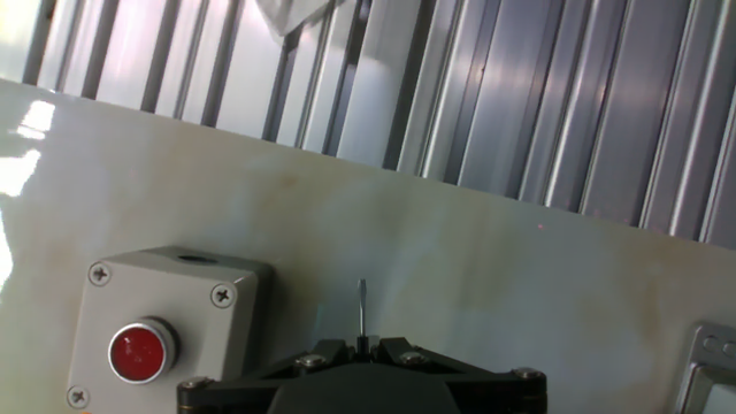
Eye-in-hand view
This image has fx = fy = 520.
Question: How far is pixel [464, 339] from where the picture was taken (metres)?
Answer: 0.324 m.

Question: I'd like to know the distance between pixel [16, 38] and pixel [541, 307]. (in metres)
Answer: 0.374 m.

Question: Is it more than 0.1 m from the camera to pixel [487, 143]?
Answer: Yes.

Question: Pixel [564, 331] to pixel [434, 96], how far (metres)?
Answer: 0.167 m.

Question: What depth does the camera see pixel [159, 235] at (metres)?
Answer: 0.328 m.

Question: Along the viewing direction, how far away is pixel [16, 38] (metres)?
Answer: 0.333 m.

